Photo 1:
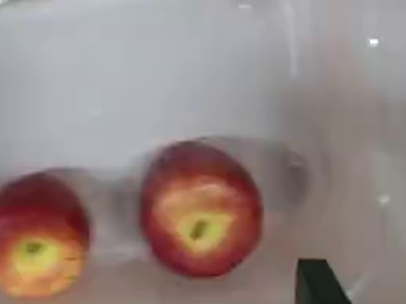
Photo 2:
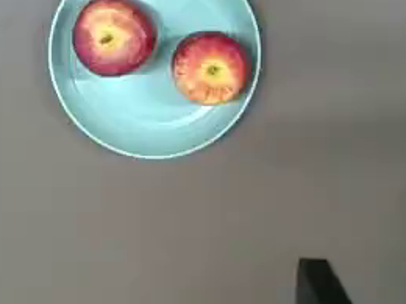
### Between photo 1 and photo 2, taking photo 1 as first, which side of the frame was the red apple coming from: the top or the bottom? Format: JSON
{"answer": "the bottom"}

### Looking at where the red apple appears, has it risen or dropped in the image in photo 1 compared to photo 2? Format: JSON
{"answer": "dropped"}

